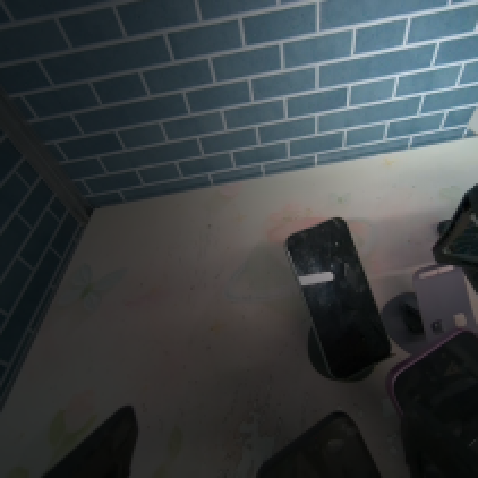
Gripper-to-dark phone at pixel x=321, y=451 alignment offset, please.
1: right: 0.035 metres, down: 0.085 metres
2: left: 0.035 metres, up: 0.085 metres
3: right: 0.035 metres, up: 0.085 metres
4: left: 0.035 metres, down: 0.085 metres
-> 1
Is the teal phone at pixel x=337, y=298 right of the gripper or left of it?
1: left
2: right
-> 2
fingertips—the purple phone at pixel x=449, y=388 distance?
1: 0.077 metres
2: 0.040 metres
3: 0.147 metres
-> 3
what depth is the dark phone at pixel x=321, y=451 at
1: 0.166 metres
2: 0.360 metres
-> 1
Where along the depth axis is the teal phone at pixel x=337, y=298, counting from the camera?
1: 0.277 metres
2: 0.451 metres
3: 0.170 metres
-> 1
